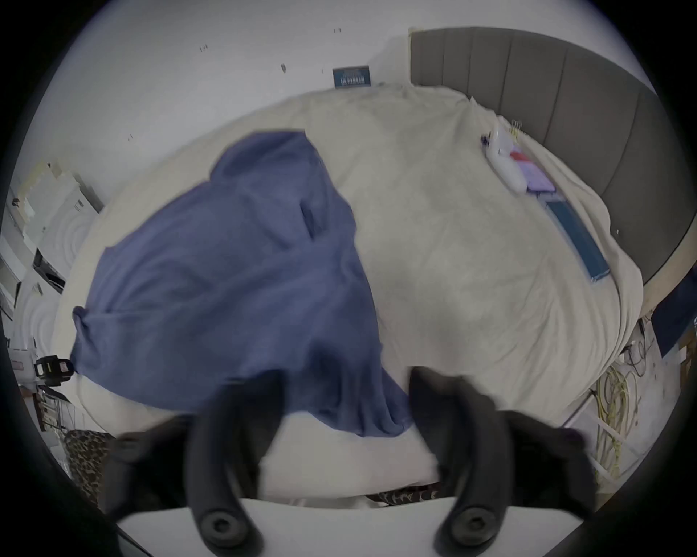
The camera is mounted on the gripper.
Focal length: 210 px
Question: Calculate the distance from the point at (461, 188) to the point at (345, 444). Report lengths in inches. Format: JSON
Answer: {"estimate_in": 12}

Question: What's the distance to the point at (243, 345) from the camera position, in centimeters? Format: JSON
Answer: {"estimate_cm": 19}

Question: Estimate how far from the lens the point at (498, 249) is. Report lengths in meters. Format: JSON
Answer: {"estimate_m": 0.18}

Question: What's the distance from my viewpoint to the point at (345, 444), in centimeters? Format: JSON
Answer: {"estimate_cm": 12}

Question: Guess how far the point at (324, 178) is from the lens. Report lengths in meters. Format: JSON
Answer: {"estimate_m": 0.27}

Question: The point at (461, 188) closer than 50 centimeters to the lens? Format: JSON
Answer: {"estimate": true}

